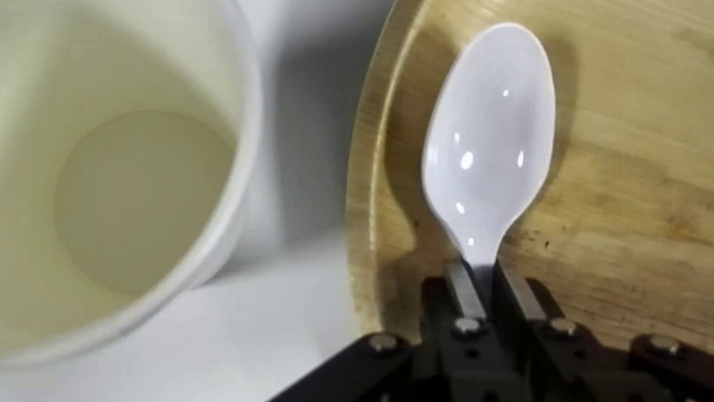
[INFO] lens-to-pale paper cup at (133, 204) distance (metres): 0.169
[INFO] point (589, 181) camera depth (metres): 0.173
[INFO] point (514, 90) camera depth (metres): 0.161
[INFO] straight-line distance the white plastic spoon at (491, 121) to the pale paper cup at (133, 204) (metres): 0.103
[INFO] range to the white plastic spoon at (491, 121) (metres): 0.161
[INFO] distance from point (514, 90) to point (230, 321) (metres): 0.101
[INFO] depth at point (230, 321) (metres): 0.165
